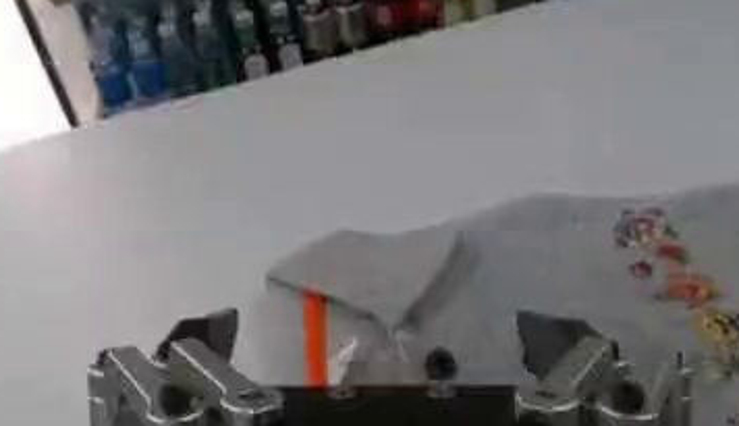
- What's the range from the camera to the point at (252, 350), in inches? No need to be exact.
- 15 inches
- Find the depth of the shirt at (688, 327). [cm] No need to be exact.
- 32 centimetres
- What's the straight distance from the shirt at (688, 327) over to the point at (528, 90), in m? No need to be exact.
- 0.26 metres
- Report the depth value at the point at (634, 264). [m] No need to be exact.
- 0.36 metres
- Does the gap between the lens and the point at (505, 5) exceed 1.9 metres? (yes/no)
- no
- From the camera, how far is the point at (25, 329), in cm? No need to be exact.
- 41 centimetres
